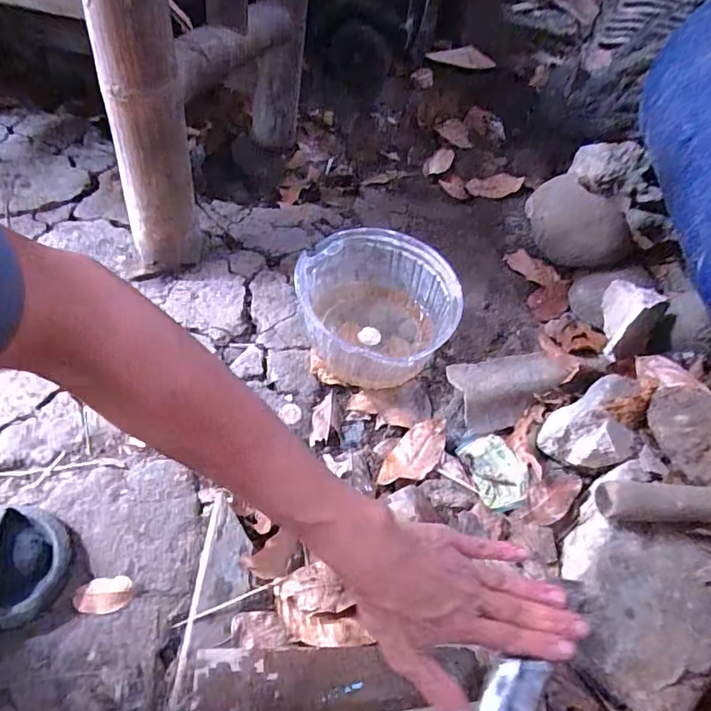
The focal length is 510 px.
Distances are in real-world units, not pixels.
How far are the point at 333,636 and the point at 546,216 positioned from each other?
0.629 meters

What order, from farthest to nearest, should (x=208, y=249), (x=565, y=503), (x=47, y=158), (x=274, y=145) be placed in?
(x=274, y=145) → (x=47, y=158) → (x=208, y=249) → (x=565, y=503)

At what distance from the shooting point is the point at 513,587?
0.383m

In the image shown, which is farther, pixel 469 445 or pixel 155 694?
pixel 469 445

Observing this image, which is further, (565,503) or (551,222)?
(551,222)

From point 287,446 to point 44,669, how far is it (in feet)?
1.023

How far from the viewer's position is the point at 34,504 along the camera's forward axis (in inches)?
19.62

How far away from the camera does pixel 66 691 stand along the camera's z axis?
41.0 cm

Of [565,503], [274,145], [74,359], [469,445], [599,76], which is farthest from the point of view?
[599,76]

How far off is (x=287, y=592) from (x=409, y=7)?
1157mm

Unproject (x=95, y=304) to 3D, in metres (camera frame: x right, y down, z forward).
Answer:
(-0.135, -0.027, 0.262)

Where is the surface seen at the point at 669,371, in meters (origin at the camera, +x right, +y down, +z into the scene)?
(0.350, 0.018, 0.565)

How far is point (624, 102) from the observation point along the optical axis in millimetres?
1119

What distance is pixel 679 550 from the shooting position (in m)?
0.419

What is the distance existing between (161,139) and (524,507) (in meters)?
0.538

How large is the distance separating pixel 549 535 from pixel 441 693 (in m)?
0.200

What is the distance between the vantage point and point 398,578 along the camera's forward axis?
0.334m

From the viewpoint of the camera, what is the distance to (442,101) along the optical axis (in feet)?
3.815

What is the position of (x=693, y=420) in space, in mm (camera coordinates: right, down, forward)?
(294, 56, 442)

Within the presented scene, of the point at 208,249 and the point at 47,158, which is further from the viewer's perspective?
the point at 47,158

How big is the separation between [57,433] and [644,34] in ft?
4.502

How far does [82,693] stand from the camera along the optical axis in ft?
1.349

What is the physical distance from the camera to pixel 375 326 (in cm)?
63.8
